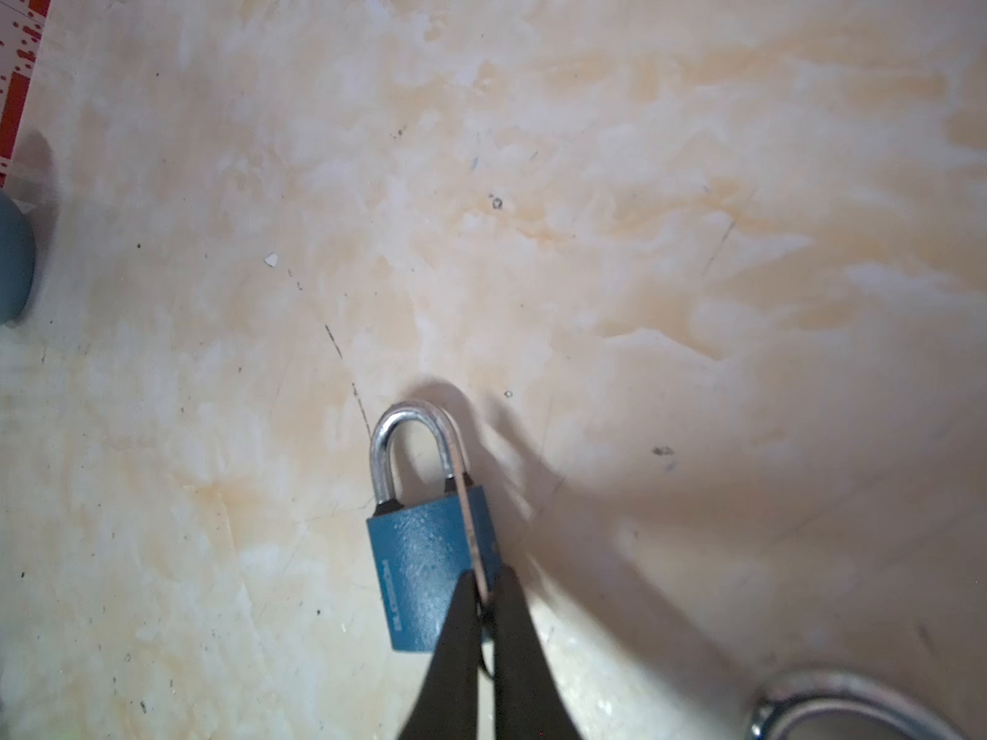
What is the Euclidean distance from the gripper fingertips to the small blue padlock? Round it.
Answer: Roughly 2 centimeters
